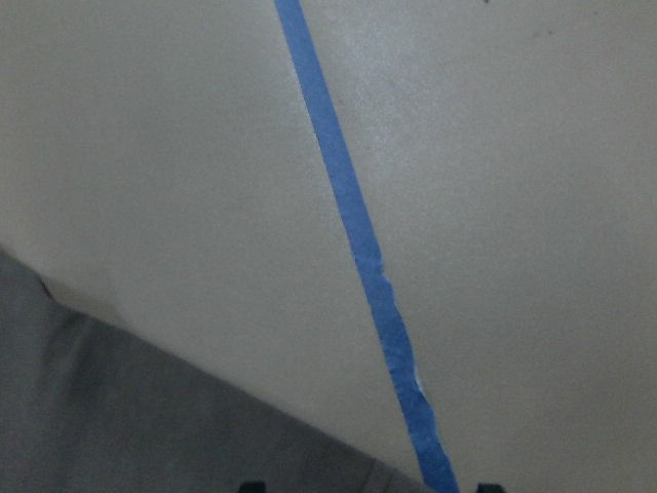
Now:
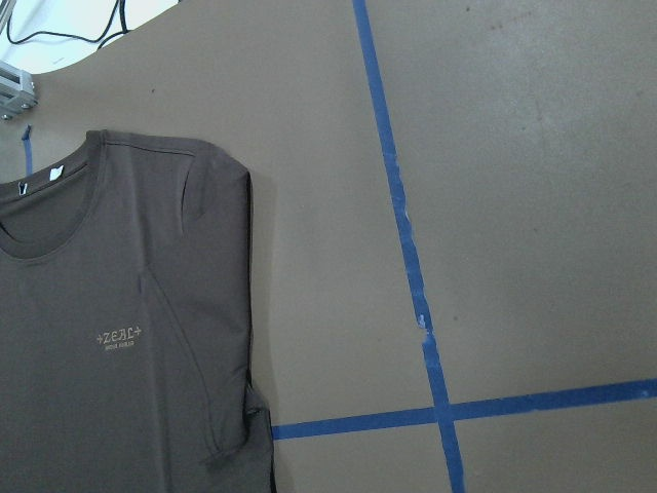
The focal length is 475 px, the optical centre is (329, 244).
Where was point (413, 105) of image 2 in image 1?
[402, 163]
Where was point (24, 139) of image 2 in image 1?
out of view
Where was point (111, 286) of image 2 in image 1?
out of view
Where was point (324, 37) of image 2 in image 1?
[212, 32]
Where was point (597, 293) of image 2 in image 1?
out of view
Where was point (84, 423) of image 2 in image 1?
out of view
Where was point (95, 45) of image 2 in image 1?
out of view
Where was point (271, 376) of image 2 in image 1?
out of view
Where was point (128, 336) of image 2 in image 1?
out of view
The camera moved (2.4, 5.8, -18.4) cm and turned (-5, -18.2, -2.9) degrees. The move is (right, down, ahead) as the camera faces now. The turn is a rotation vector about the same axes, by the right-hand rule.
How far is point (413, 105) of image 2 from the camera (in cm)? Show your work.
In image 1: (402, 163)
Lens distortion: small
Corrected for the turn = (402, 163) rotated by (5, 18.2, 2.9) degrees = (580, 116)
Disparity in x = 580 − 413 = 167 px
Pixels from centre = 580 − 329 = 251 px
Depth = (focal length × move right − pixels from centre × move ahead) / disparity = (475 × 2.4 − 251 × (-18.4)) / 167 = (1140 − (-4618.4)) / 167 = 5758.4 / 167 = 34.5 cm
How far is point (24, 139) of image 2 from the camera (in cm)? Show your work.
In image 1: out of view, so can't triangulate
Depth by eye ≈ 53.2 cm
